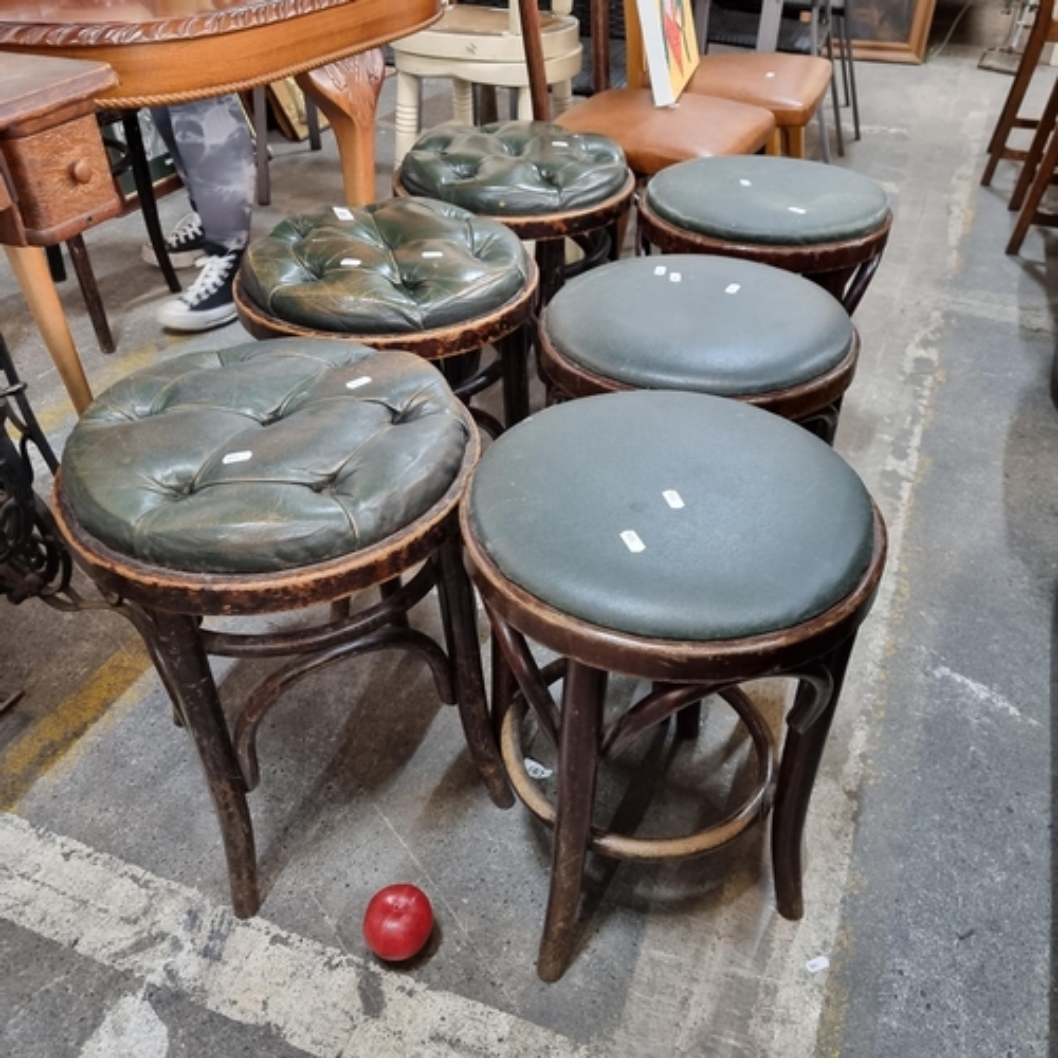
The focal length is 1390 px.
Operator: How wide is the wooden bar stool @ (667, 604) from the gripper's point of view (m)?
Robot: roughly 0.34 m
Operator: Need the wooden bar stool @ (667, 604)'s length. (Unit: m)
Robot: roughly 0.52 m
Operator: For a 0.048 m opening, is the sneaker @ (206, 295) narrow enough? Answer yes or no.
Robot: no
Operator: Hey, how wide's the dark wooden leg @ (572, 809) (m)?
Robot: roughly 0.03 m
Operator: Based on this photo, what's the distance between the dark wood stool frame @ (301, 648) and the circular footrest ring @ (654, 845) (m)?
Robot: roughly 0.41 m
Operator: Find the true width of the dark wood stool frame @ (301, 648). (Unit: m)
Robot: roughly 0.33 m
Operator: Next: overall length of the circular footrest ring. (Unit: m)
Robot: roughly 0.27 m
